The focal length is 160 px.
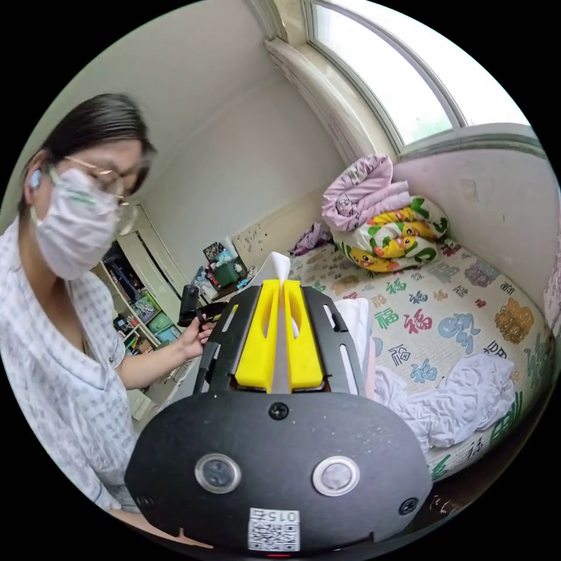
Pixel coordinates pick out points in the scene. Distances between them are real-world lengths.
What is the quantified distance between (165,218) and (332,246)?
288.3 cm

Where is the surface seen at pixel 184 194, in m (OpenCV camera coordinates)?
(-1.582, -1.506, 2.176)

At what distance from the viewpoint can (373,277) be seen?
0.947 m

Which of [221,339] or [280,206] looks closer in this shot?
[221,339]

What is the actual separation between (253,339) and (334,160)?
93.62 inches

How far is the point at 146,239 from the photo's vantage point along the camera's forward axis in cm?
234.7

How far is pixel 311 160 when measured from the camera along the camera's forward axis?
1.740 metres

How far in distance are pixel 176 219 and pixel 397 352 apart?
3.306 m

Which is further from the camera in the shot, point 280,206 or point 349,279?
point 280,206

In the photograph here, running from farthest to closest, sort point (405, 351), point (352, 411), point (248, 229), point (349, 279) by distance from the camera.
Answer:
point (248, 229) → point (349, 279) → point (405, 351) → point (352, 411)

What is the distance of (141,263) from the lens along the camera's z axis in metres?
2.257

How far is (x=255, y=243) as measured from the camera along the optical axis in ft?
7.972

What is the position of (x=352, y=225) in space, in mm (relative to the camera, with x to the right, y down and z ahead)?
(396, -341, 839)

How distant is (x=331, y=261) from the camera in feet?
4.694

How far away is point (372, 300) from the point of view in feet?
2.584

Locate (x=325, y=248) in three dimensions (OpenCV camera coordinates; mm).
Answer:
(480, -426, 1743)

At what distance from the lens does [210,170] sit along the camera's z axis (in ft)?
6.440

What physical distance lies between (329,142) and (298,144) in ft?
1.278

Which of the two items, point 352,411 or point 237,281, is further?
point 237,281

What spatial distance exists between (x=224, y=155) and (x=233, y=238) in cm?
126.8

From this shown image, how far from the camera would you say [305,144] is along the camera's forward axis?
162.8 centimetres

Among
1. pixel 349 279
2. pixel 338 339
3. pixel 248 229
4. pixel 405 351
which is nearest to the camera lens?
pixel 338 339

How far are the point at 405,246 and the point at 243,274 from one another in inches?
82.99
